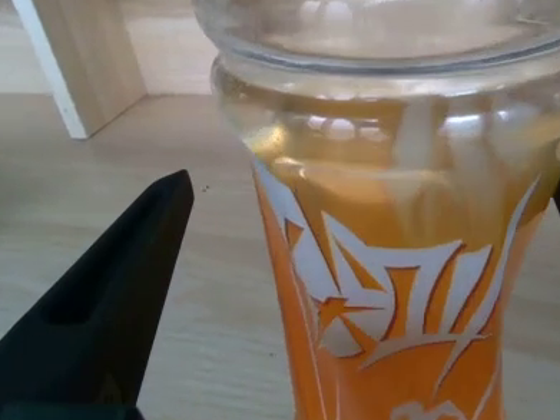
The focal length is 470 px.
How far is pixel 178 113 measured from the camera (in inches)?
16.57

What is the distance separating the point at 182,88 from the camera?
0.46 metres

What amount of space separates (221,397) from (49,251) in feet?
0.54

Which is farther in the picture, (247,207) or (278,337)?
(247,207)

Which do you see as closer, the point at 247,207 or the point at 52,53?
the point at 247,207

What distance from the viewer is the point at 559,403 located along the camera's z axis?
0.17 m

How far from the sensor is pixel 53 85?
0.41 m

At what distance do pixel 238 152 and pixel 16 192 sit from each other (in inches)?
6.52

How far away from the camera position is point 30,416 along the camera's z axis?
2.57 inches

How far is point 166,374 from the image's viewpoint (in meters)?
0.22

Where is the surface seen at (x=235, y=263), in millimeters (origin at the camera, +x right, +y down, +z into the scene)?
(-24, 29, 265)

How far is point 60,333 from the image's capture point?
7.9cm

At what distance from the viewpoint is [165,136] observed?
15.66 inches

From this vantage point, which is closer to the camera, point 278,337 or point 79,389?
point 79,389

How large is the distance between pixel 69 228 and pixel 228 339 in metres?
0.15

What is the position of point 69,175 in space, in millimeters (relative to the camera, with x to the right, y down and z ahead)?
(-157, -26, 379)

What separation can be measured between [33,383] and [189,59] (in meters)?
0.41

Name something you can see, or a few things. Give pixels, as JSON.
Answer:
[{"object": "orange bottle", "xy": [408, 232]}]
